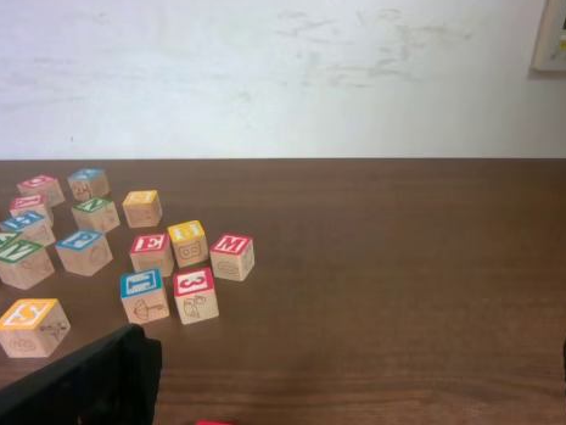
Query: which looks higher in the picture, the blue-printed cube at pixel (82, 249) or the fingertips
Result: the blue-printed cube at pixel (82, 249)
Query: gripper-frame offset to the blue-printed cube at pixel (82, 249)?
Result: left by 24.2 cm, down by 11.6 cm, forward by 23.8 cm
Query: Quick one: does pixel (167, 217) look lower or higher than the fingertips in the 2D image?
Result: higher
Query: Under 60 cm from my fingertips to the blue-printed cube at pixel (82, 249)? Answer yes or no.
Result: yes
